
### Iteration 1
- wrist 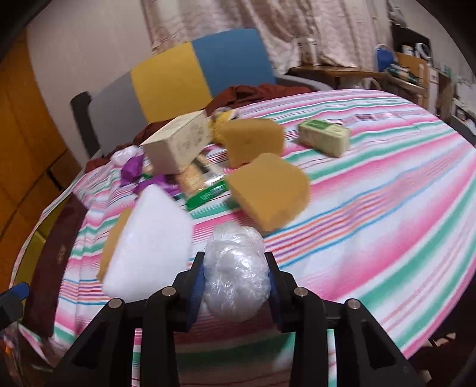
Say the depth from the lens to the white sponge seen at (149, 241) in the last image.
11.3 centimeters


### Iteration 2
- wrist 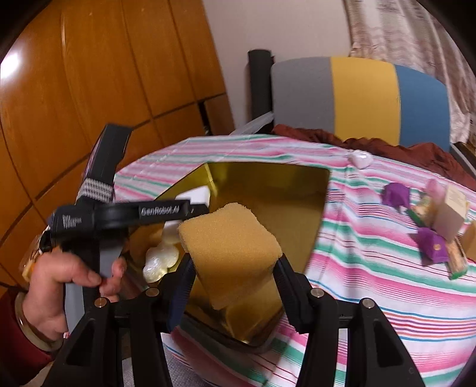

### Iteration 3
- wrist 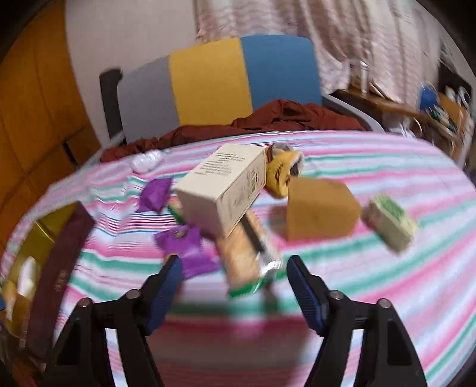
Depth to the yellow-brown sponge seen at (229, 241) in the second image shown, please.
11.4 centimeters


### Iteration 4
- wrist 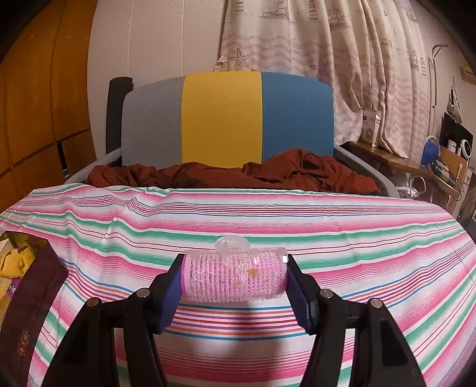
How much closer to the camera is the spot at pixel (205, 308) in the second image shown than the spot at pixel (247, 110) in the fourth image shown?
55.3 centimeters

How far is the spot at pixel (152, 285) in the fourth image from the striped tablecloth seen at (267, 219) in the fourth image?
21.0 centimeters

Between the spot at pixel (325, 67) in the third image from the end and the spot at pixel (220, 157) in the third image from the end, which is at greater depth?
the spot at pixel (325, 67) in the third image from the end

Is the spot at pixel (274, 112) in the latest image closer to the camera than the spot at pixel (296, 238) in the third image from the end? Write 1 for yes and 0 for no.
0

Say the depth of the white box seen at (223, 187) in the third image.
14.6 centimeters

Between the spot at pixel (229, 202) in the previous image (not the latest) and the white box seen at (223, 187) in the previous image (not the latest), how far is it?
1.7 centimeters

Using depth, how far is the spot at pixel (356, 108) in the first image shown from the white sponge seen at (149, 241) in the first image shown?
44.6 centimeters

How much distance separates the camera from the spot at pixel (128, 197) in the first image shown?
26.1 centimeters

